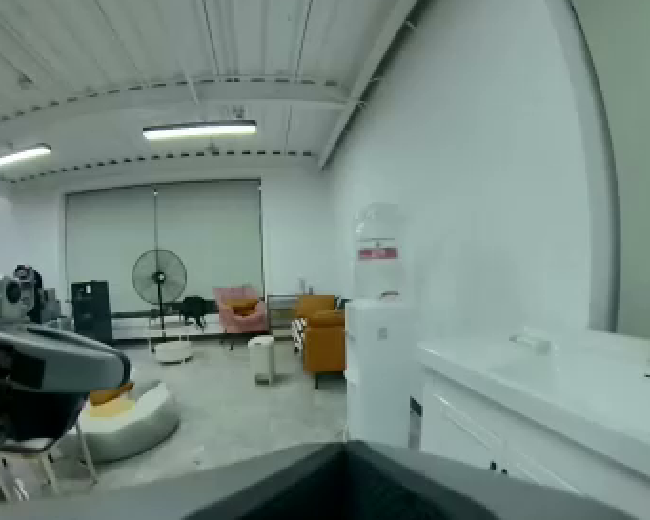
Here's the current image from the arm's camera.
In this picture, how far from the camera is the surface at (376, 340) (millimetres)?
1315 millimetres

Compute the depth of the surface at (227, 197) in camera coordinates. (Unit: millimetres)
4594 millimetres

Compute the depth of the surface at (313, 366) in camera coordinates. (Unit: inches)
90.9 inches

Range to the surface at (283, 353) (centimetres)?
342.2 centimetres

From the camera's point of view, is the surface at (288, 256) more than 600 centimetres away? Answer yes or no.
No

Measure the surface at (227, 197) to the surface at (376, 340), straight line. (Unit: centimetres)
400.9 centimetres

